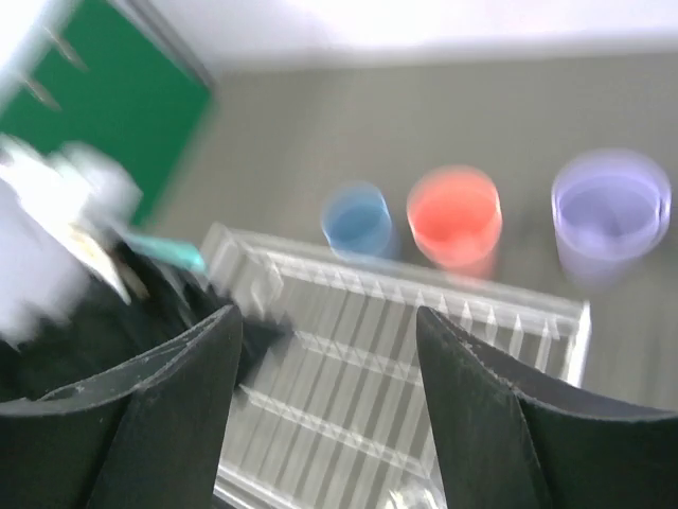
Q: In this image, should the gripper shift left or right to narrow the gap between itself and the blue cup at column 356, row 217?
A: right
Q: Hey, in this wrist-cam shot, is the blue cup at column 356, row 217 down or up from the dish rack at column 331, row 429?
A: up
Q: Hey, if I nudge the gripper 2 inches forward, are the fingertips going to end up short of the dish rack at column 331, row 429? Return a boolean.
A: true
